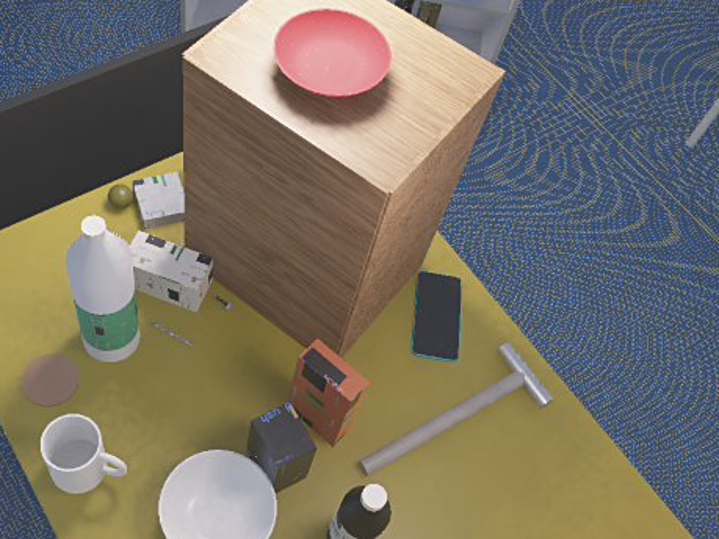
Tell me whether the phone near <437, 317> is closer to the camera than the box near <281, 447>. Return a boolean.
false
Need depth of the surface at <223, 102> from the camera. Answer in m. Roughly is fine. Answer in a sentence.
I'd say 1.1 m.
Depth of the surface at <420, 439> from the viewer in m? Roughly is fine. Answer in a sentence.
It's 1.3 m away.
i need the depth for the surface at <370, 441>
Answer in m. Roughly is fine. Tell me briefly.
1.3 m from the camera.
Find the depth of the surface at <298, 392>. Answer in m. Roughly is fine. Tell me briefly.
Maybe 1.3 m.
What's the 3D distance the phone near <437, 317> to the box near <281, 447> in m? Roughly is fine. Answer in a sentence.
They're about 0.4 m apart.
